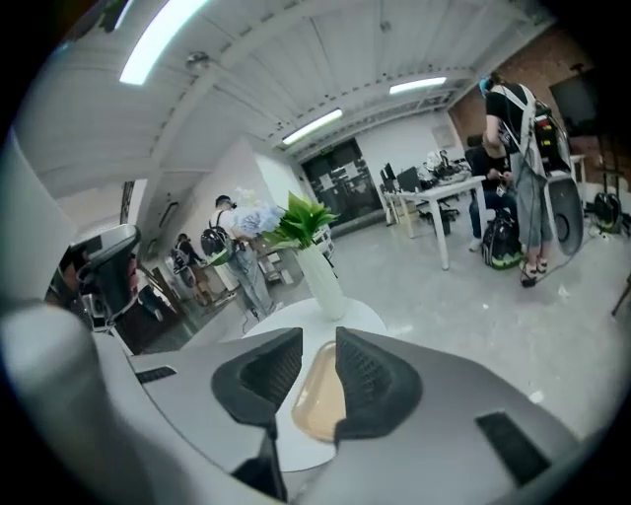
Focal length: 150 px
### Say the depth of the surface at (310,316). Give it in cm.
48.5cm

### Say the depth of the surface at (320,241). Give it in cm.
318.4cm

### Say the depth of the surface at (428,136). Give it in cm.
334.5cm

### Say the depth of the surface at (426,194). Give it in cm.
112.6cm

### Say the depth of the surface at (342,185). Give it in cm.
492.0cm

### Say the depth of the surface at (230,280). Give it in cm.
297.6cm

